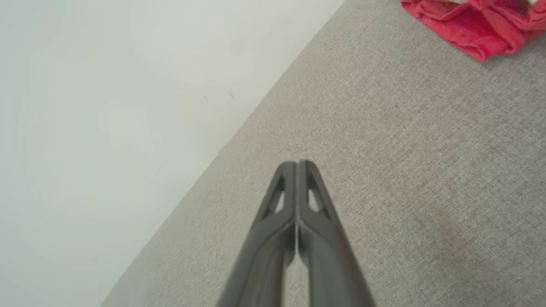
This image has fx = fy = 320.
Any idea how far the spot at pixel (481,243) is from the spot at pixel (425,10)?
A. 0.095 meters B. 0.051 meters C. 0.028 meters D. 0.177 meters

D

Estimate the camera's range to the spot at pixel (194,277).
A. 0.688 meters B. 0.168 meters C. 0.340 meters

C

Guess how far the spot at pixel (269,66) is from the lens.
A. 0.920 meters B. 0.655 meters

B

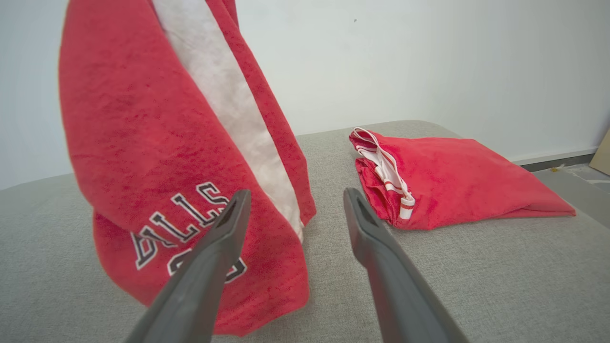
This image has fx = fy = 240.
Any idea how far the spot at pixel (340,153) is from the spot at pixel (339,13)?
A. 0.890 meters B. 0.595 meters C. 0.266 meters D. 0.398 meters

D

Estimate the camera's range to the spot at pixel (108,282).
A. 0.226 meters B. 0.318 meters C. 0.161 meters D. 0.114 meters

A

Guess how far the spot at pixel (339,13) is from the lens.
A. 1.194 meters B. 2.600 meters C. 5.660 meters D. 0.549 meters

D

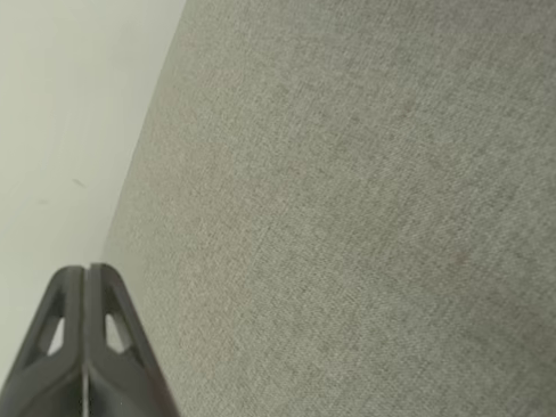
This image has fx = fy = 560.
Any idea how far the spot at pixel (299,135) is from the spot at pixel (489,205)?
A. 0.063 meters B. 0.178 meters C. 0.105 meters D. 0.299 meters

C

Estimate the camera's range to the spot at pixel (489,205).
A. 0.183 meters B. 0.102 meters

A

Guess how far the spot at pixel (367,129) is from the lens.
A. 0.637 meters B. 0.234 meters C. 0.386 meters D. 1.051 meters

B

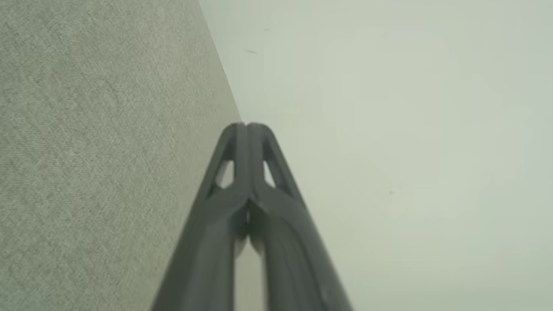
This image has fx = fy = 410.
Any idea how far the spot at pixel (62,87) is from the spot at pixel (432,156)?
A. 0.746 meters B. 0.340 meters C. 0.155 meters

A

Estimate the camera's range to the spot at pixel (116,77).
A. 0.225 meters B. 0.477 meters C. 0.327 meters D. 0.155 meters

A

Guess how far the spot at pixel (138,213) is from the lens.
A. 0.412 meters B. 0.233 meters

B

